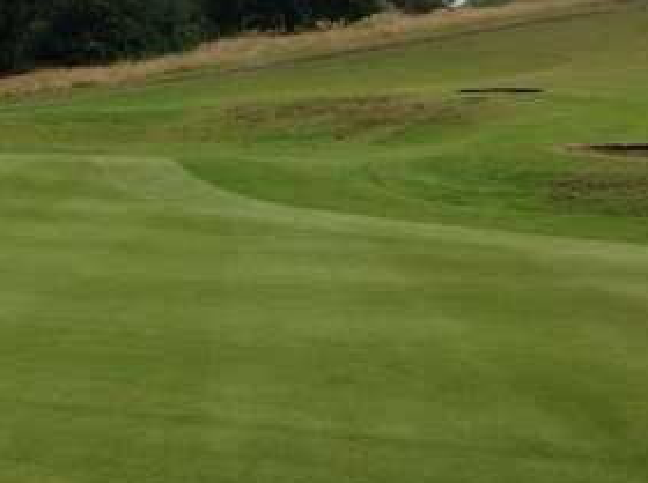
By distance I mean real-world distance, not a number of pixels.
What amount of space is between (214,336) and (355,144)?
22.3m

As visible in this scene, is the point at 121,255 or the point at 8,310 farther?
the point at 121,255

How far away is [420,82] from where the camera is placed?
47821mm

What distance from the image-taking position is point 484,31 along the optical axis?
215ft

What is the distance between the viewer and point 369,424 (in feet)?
27.7

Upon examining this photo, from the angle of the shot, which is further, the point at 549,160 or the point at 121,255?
the point at 549,160

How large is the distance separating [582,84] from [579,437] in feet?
114

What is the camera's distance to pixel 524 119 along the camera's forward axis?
31963mm

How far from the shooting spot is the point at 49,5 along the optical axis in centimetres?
6991

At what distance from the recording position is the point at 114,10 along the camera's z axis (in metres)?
70.3

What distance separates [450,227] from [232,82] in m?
33.6

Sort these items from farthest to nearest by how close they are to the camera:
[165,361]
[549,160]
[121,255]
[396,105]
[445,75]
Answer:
1. [445,75]
2. [396,105]
3. [549,160]
4. [121,255]
5. [165,361]

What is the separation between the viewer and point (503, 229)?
20040 mm

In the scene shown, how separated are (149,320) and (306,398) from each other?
2735mm

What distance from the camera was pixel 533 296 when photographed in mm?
12702

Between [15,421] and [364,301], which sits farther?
[364,301]

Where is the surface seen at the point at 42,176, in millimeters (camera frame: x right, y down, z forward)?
(-4624, -1055, 22060)

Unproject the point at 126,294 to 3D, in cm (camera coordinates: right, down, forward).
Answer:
(-183, 50, 1253)

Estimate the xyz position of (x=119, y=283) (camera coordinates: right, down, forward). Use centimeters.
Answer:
(-199, 41, 1314)

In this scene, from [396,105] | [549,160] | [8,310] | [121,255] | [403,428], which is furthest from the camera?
[396,105]

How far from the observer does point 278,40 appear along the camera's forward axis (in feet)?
216

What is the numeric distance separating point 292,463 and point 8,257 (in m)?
7.97

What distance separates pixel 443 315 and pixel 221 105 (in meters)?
28.7
